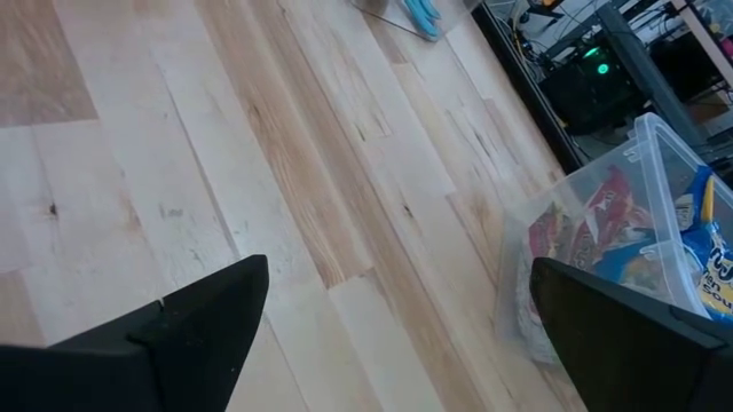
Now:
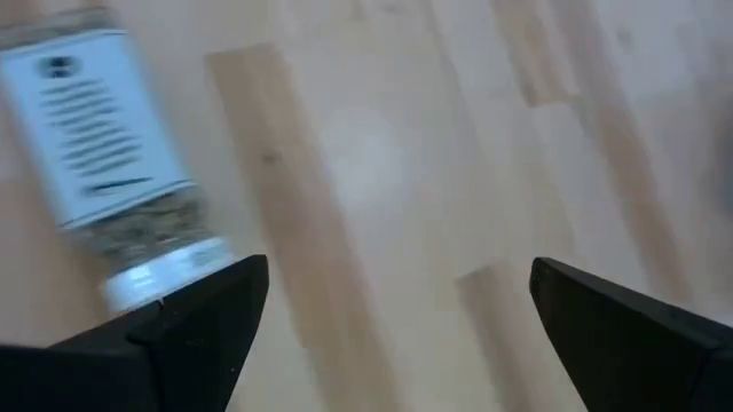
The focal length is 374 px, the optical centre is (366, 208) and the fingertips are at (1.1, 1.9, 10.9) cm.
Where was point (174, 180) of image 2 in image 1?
out of view
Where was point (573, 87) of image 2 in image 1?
[367, 259]
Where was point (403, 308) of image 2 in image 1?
out of view
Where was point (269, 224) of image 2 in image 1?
out of view
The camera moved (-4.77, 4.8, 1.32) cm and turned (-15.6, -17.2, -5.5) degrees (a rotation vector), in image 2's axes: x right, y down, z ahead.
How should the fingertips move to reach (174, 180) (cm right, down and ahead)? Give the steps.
In image 1: out of view, so can't triangulate
Estimated depth ≈ 13.5 cm
Right of the camera = (x - centre x) × depth / focal length = (174 - 366) × 13.5 / 374 = -6.9 cm
Down from the camera = (y - centre y) × depth / focal length = (180 - 208) × 13.5 / 374 = -1.0 cm
From the fingertips = (right, down, depth) - fingertips = (-6.9, -1.0, 13.5) - (1.1, 1.9, 10.9) = (-8.0, -2.9, 2.6) cm
Between the fingers? no
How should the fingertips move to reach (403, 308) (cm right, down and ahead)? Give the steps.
In image 1: out of view, so can't triangulate
Estimated depth ≈ 20.0 cm
Right of the camera = (x - centre x) × depth / focal length = (403 - 366) × 20.0 / 374 = 2.0 cm
Down from the camera = (y - centre y) × depth / focal length = (308 - 208) × 20.0 / 374 = 5.3 cm
From the fingertips = (right, down, depth) - fingertips = (2.0, 5.3, 20.0) - (1.1, 1.9, 10.9) = (0.9, 3.4, 9.1) cm
Between the fingers? no
